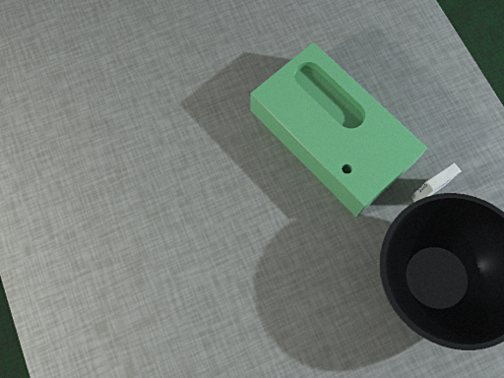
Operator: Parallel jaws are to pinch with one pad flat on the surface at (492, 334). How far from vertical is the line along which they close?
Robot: around 73 degrees
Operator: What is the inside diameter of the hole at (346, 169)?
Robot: around 10 mm
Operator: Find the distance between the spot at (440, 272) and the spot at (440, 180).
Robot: around 92 mm
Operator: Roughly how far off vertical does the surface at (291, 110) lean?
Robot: around 90 degrees
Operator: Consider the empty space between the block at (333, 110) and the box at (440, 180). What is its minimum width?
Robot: around 22 mm
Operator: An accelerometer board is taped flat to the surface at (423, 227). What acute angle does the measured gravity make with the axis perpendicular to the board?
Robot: around 54 degrees
